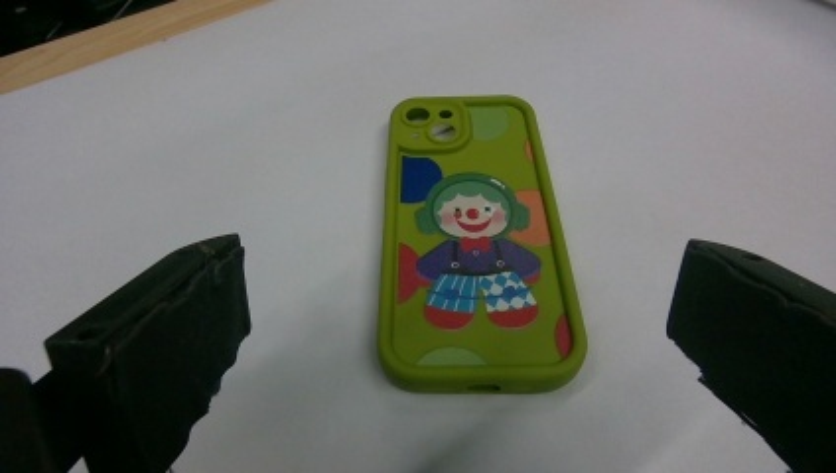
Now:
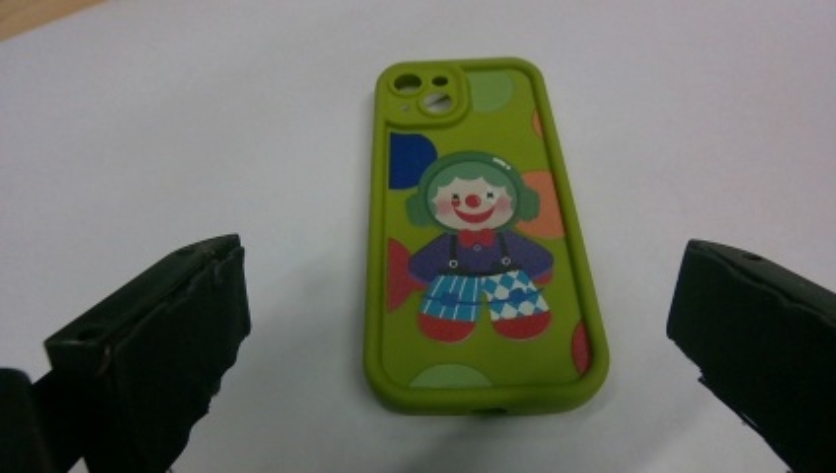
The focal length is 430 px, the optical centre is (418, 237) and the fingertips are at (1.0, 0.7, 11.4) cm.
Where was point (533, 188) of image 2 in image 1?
[524, 204]
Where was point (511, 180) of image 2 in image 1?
[506, 197]
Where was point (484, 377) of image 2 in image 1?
[479, 358]
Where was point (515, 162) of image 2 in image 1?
[509, 182]
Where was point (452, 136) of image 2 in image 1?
[455, 160]
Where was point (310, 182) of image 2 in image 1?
[331, 197]
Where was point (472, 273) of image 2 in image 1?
[470, 273]
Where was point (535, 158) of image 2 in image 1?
[526, 179]
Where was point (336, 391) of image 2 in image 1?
[351, 372]
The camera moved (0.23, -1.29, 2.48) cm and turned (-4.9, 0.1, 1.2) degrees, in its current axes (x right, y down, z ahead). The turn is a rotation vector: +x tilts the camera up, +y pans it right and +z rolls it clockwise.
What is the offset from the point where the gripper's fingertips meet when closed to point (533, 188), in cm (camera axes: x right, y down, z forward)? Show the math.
In image 1: (524, 204)
Lens distortion: small
Without the rotation = (524, 204) rotated by (4.9, -0.1, -1.2) degrees = (523, 164)
Parallax in y = 164 - 188 = -24 px
Pixels from centre = 164 - 237 = -73 px
Depth = (focal length * move down - pixels from centre * move ahead) / parallax = (430 * (-1.29) - (-73) * 2.48) / (-24) = (-554.7 - (-181.04)) / (-24) = -373.66 / (-24) = 15.6 cm
Right of the camera = (x - centre x) * depth / focal length = (533 - 418) * 15.6 / 430 = 4.2 cm
Down from the camera = (y - centre y) * depth / focal length = (188 - 237) * 15.6 / 430 = -1.8 cm
Offset = (right, down, depth) - fingertips = (4.2, -1.8, 15.6) - (1.0, 0.7, 11.4) = (3.2, -2.5, 4.2) cm
Between the fingers? no
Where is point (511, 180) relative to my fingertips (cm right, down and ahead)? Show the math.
In image 1: (506, 197)
Lens distortion: small
Without the rotation = (506, 197) rotated by (4.9, -0.1, -1.2) degrees = (505, 158)
Parallax in y = 158 - 180 = -22 px
Pixels from centre = 158 - 237 = -79 px
Depth = (focal length * move down - pixels from centre * move ahead) / parallax = (430 * (-1.29) - (-79) * 2.48) / (-22) = (-554.7 - (-195.92)) / (-22) = -358.78 / (-22) = 16.3 cm
Right of the camera = (x - centre x) * depth / focal length = (511 - 418) * 16.3 / 430 = 3.5 cm
Down from the camera = (y - centre y) * depth / focal length = (180 - 237) * 16.3 / 430 = -2.2 cm
Offset = (right, down, depth) - fingertips = (3.5, -2.2, 16.3) - (1.0, 0.7, 11.4) = (2.5, -2.9, 4.9) cm
Between the fingers? no
